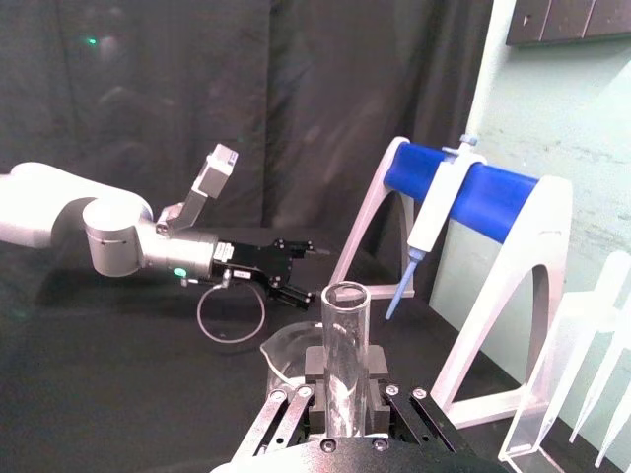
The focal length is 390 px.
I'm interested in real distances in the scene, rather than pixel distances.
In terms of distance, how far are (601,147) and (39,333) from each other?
90.9cm

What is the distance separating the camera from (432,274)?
1.088 m

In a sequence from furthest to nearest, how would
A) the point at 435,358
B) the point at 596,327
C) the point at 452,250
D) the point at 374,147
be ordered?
the point at 452,250, the point at 374,147, the point at 435,358, the point at 596,327

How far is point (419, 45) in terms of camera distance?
0.868m

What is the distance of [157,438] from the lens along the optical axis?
363 mm

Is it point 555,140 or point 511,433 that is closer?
point 511,433

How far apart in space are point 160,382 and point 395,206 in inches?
30.56

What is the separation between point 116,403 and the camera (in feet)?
1.295

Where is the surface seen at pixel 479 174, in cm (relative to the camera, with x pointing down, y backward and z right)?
(-6.9, -42.6, 18.1)

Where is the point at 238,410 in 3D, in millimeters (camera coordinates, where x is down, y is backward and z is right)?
(182, -406, -81)

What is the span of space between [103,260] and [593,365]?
818 mm

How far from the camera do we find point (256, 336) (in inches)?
20.83

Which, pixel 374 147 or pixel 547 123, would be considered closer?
pixel 547 123

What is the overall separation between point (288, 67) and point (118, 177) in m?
0.424

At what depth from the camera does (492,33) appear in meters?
0.873

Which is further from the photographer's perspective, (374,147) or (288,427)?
(374,147)

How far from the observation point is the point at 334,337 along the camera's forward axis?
134 mm

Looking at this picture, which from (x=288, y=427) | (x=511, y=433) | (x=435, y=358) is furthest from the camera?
(x=435, y=358)

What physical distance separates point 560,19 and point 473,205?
1.765 feet

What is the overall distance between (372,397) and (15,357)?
47.0cm

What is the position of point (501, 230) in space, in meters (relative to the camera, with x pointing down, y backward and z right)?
(-0.007, -0.382, 0.185)

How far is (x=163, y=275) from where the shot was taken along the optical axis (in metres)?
0.649

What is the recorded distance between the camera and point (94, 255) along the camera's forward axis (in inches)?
18.13
